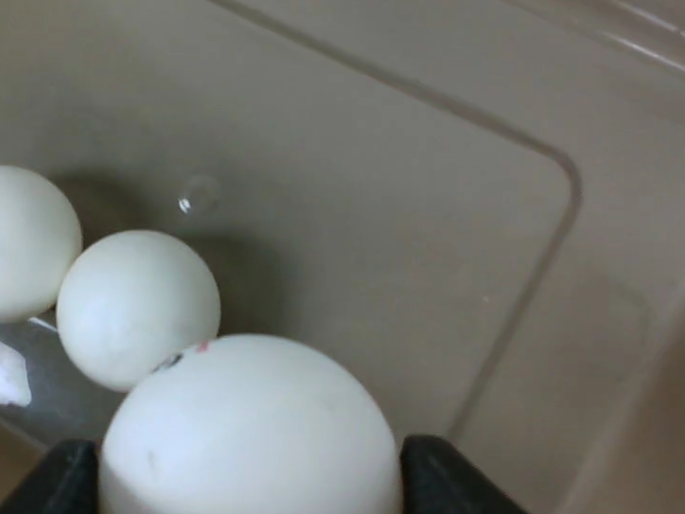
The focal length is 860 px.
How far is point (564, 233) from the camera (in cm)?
21.1
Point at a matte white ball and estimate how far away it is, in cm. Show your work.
Pixel: (138, 303)
Edge pixels: (63, 346), (201, 260)
Span in pixels = √((201 − 63)² + (346 − 260)²) = 163 px
Actual span ≈ 3.8 cm
Distance = focal length × actual span / span in pixels = 860 × 3.8 / 163 = 20.0 cm
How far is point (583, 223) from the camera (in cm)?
21.0
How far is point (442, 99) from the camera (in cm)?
21.7
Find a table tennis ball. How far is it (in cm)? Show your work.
Pixel: (252, 475)
Edge pixels: (100, 469), (398, 469)
Span in pixels = 398 − 100 = 298 px
Actual span ≈ 3.6 cm
Distance = focal length × actual span / span in pixels = 860 × 3.6 / 298 = 10.4 cm
